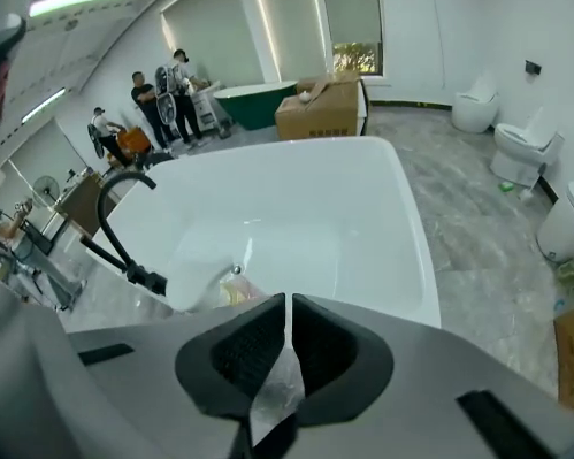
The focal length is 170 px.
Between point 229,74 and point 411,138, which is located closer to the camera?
point 411,138

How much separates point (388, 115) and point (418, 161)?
110.5 cm

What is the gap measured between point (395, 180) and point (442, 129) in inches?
81.70

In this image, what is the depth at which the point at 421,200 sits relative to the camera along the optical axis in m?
1.01

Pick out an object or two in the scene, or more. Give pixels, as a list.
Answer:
- bottle (240, 289)

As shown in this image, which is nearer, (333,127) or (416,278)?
(416,278)

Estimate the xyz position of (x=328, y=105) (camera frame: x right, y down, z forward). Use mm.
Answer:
(332, -990, 1164)

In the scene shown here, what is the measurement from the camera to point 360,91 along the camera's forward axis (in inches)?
41.23

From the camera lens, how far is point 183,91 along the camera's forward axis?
1.91 m

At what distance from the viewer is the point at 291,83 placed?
1849mm

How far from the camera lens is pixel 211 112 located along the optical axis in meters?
2.30

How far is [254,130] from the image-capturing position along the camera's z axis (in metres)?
2.29

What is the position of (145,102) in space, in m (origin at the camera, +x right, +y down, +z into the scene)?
(-2.511, -2.135, 2.069)

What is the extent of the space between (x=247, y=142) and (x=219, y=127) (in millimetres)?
884

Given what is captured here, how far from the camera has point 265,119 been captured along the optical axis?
84.05 inches

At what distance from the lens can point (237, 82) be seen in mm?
2247

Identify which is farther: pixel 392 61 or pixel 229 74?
pixel 229 74

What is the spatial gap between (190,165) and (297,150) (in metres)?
0.64
